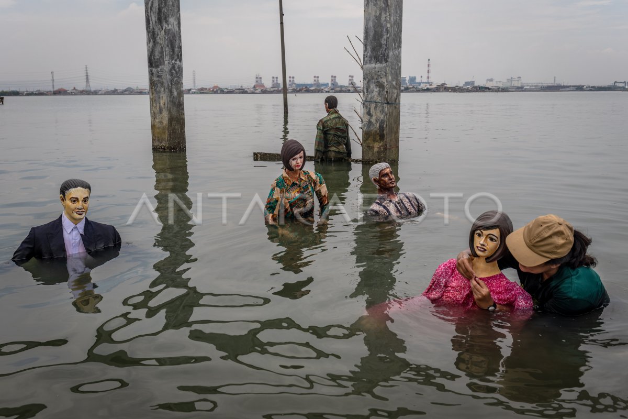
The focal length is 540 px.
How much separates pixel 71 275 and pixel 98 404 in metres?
2.50

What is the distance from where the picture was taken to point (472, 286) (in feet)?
13.7

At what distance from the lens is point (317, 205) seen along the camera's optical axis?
353 inches

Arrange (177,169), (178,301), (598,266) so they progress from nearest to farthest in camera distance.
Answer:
(178,301), (598,266), (177,169)

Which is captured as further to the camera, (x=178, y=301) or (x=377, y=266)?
(x=377, y=266)

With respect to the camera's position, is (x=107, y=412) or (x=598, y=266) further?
(x=598, y=266)

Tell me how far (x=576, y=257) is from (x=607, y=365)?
78 cm

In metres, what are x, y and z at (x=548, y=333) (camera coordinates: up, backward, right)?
(-0.95, -4.15, 1.78)

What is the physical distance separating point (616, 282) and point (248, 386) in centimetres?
388

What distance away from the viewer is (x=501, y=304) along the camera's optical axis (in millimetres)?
4312

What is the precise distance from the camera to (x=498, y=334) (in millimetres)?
4133

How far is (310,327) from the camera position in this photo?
432 cm

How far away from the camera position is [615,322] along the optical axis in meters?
4.38

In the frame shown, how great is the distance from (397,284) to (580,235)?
1803mm

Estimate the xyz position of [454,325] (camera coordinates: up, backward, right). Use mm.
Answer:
(-912, -4289, 1106)

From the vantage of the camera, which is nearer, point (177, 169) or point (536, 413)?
point (536, 413)

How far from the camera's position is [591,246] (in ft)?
21.4

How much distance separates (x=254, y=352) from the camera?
390cm

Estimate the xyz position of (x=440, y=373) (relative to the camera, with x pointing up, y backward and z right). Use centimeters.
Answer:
(-108, -359, 83)

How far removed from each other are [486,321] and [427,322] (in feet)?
1.51

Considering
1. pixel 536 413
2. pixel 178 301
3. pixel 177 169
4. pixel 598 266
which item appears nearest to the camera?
pixel 536 413

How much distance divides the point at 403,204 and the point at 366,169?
441 cm

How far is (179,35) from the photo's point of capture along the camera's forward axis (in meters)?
13.1
